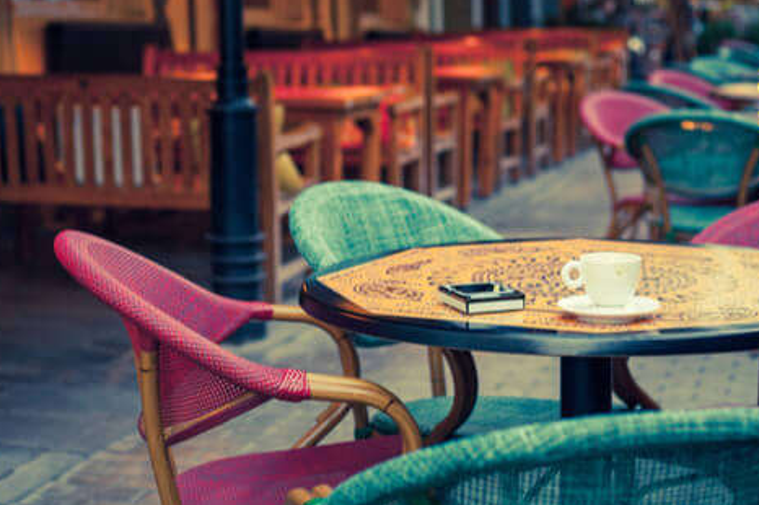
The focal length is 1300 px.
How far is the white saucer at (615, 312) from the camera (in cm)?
193.3
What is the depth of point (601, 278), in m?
1.939
